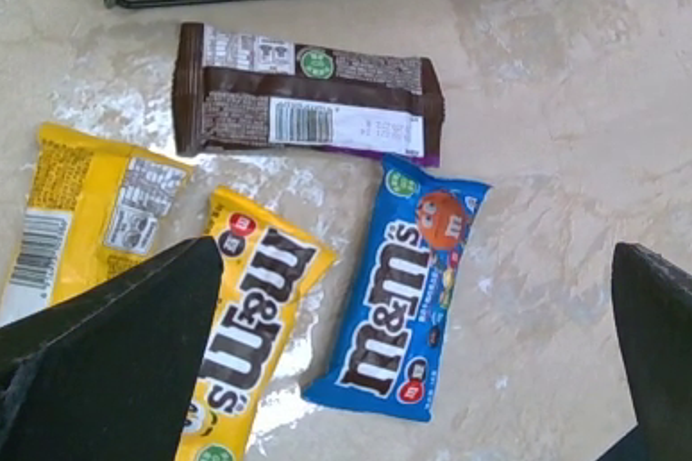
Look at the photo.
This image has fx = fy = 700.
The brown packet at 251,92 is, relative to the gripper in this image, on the left.
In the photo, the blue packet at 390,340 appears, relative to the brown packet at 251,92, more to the right.
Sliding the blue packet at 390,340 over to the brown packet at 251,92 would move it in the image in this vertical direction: up.
